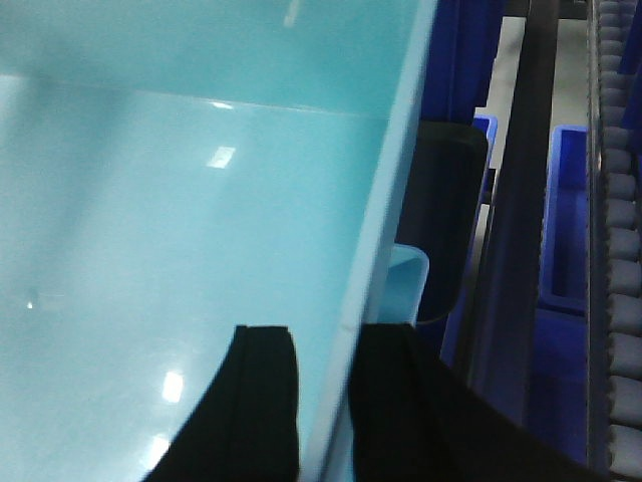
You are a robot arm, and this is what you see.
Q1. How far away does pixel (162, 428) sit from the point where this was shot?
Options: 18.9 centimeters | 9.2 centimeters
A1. 18.9 centimeters

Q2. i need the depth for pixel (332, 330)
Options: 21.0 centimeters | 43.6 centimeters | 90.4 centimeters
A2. 21.0 centimeters

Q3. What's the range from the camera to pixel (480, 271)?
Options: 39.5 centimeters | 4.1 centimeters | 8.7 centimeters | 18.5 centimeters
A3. 39.5 centimeters

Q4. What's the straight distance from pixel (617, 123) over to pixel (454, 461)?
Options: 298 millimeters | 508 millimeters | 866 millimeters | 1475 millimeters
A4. 508 millimeters

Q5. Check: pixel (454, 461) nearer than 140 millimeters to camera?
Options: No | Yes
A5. Yes

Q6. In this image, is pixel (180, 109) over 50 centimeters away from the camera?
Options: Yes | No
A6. No

